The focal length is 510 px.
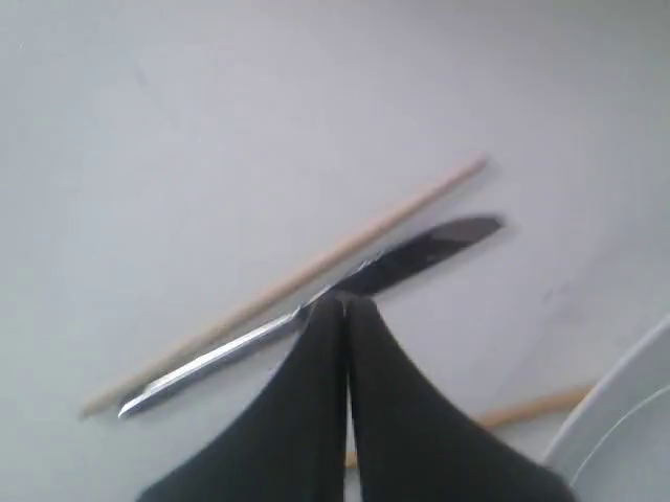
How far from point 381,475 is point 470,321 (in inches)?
7.53

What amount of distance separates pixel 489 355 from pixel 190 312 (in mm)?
147

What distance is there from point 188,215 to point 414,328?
12.4 centimetres

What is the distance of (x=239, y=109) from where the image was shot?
257mm

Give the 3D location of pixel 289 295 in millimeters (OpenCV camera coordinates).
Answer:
(-22, 32, 253)

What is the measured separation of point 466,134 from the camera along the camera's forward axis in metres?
0.245

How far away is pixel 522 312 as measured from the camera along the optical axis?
241 mm

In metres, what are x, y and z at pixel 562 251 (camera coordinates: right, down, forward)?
(0.105, 0.010, 0.239)

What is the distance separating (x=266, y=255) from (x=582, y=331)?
0.495ft

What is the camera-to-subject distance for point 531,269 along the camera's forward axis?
9.48 inches

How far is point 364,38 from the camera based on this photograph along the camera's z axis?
0.251 m

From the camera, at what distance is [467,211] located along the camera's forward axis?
0.244 meters

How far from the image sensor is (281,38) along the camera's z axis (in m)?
0.255

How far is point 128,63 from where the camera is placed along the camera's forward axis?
0.264 meters

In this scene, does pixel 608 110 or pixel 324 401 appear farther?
pixel 608 110

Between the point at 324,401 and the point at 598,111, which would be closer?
the point at 324,401
